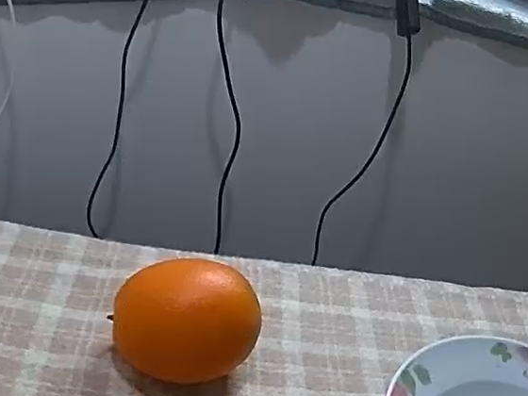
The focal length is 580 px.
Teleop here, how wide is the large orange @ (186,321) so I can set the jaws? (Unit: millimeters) 74
